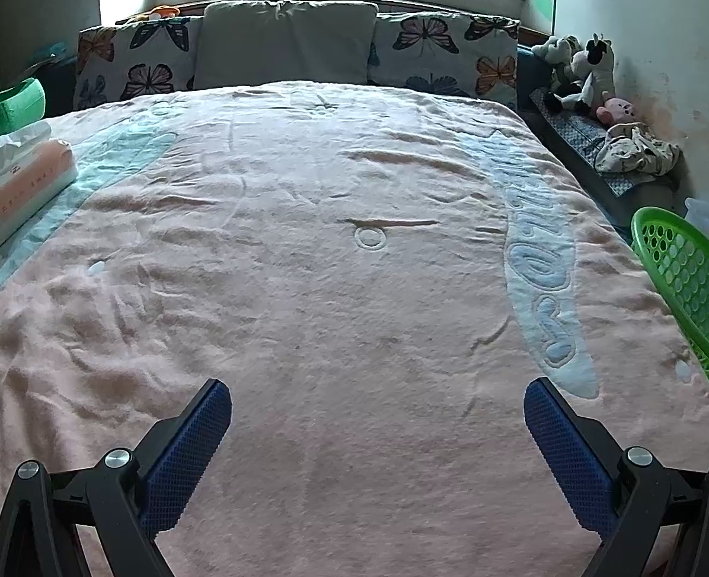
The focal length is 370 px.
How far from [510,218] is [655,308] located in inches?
6.69

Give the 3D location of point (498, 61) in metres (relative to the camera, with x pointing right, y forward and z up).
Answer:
(0.498, 1.035, 0.800)

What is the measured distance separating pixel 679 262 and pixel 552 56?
3.781ft

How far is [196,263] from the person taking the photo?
25.3cm

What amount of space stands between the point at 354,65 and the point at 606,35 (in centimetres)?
105.0

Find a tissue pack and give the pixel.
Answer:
[15, 184]

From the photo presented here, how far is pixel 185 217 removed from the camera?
0.290 meters

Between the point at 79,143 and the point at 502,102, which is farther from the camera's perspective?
the point at 502,102

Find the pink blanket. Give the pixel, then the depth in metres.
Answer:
(287,291), 0.241 metres

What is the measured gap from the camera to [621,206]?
2.815ft

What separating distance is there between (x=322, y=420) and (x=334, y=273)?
0.353 feet

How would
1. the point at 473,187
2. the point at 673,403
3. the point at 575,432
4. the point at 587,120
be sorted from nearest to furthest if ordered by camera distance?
the point at 575,432
the point at 673,403
the point at 473,187
the point at 587,120

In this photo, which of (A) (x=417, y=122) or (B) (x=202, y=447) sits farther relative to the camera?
(A) (x=417, y=122)

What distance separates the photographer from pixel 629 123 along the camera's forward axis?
2.880ft

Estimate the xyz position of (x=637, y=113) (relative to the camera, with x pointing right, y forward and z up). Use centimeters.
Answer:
(99.4, 89.1, 61.9)

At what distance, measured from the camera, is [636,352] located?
0.727 feet

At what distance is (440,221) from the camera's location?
307mm

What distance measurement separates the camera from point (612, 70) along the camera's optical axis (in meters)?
0.933

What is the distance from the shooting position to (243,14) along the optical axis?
2.973ft
